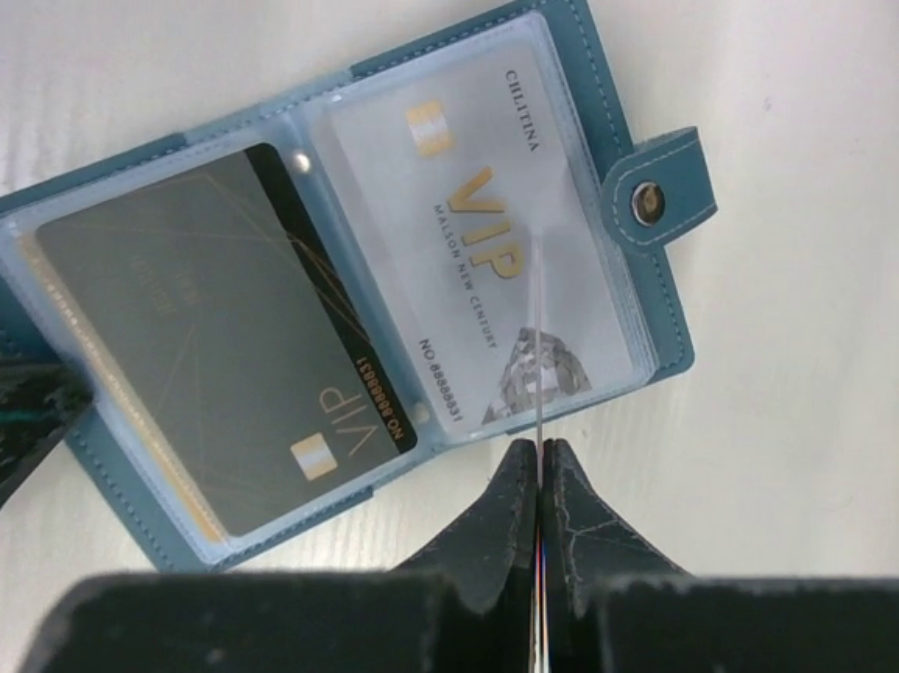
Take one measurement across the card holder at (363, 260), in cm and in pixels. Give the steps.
Actual span ≈ 15.2 cm
Edge pixels: (95, 389), (704, 158)
Apparent span = √((704 − 95)² + (389 − 158)²) = 651 px
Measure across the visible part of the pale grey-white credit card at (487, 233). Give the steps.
Actual span ≈ 5.8 cm
Edge pixels: (375, 277), (582, 198)
Apparent span = √((582 − 375)² + (277 − 198)²) = 222 px
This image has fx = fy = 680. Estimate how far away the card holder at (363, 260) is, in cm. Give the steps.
Distance from the camera = focal length × actual span / apparent span = 680 × 15.2 / 651 = 15.9 cm
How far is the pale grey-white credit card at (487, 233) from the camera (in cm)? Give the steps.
Distance from the camera = focal length × actual span / apparent span = 680 × 5.8 / 222 = 17.8 cm
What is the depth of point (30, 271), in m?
0.147
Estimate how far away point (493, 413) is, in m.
0.187
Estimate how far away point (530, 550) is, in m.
0.088
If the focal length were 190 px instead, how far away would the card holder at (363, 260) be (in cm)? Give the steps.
Distance from the camera = focal length × actual span / apparent span = 190 × 15.2 / 651 = 4.4 cm
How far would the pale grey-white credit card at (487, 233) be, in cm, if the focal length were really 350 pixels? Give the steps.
Distance from the camera = focal length × actual span / apparent span = 350 × 5.8 / 222 = 9.1 cm
